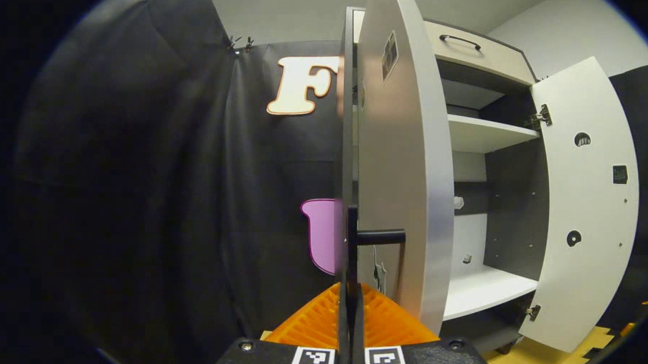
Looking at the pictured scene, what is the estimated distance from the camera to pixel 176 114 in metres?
0.165

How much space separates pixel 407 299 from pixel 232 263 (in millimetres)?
220

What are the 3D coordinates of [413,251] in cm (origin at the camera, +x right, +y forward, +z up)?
(3.6, 8.5, -3.3)

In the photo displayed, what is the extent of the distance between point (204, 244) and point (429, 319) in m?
0.220

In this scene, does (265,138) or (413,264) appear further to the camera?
(265,138)

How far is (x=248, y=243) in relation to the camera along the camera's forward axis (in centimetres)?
24.6

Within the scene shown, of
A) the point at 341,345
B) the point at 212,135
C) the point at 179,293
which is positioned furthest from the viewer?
the point at 212,135

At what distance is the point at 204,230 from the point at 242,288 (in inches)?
3.78

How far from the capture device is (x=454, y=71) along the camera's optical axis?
0.136 m

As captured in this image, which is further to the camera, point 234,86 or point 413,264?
point 234,86

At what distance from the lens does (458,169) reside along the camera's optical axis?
0.687 feet

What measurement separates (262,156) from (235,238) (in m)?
0.112

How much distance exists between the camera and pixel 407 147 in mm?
92

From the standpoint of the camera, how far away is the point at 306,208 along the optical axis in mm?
246

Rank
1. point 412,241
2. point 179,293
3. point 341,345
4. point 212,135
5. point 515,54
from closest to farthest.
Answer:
point 341,345 → point 412,241 → point 515,54 → point 179,293 → point 212,135

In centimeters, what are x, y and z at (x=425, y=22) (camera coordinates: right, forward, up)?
(7.5, 12.5, 14.4)

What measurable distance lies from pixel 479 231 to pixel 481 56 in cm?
20.2

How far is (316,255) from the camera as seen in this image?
24.1 centimetres

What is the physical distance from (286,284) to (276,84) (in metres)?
0.273

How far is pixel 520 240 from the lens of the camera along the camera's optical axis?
0.149m

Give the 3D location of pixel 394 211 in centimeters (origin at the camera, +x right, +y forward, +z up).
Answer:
(3.4, 10.5, -1.6)

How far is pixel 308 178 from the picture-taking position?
0.249 meters

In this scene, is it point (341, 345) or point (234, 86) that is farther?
point (234, 86)
